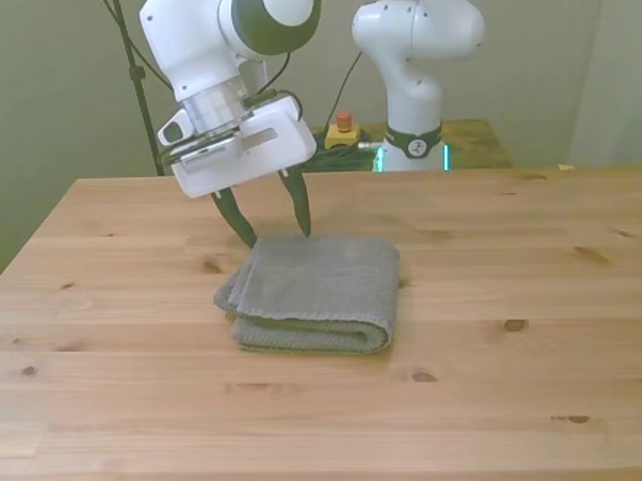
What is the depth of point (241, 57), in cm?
72.2
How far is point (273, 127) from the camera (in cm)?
70.0
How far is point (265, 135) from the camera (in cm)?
71.1
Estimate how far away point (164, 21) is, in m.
0.657
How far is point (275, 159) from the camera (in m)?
0.718
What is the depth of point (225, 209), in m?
0.784
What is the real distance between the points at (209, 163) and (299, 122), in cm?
13.6
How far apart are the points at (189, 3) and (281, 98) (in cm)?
14.9
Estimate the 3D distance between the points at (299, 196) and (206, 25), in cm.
23.8
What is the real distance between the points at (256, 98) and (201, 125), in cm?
7.5
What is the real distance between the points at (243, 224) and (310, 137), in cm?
16.3
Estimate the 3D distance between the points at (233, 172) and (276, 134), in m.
0.086
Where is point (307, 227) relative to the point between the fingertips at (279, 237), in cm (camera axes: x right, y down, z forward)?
3.9, -1.5, -2.6
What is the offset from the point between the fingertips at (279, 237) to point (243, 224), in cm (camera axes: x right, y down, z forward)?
-5.0, -1.8, 0.0
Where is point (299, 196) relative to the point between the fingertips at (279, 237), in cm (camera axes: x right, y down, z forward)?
3.0, -5.5, -3.9
